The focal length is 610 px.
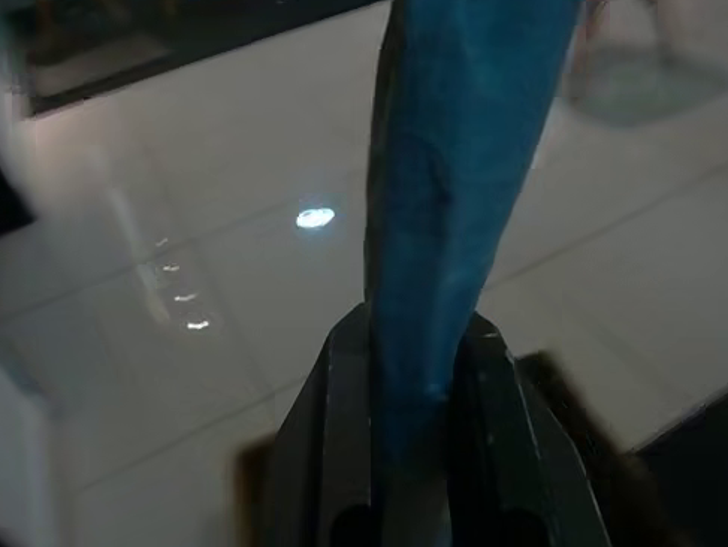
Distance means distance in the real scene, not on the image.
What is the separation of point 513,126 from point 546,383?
76.5 cm

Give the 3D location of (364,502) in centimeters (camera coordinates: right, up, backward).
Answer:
(0.0, -2.4, -6.3)

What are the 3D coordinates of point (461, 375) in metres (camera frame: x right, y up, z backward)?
(0.012, -0.013, -0.077)

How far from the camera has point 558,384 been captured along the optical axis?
75.1 centimetres

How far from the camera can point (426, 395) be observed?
0.252ft

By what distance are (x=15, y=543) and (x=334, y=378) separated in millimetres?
897

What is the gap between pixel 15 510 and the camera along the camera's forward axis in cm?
81.2

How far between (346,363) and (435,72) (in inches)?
1.52

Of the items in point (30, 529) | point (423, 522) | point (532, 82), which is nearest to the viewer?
point (532, 82)

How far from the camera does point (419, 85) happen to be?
0.061 m

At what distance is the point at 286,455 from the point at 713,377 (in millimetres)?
958

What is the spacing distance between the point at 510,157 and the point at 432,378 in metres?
0.029

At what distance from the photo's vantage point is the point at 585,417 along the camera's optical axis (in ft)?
2.322

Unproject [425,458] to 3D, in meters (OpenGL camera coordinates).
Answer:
(0.008, -0.025, -0.082)

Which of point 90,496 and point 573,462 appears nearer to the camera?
point 573,462

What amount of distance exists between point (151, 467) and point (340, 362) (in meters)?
0.923

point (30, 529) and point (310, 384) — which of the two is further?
point (30, 529)

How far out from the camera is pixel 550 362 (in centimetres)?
76.1

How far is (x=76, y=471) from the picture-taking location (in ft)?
3.004

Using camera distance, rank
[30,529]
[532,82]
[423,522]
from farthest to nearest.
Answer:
[30,529], [423,522], [532,82]

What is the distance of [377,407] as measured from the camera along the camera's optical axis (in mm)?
78

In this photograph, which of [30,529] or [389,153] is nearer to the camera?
[389,153]

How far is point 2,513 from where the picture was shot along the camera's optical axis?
30.89 inches
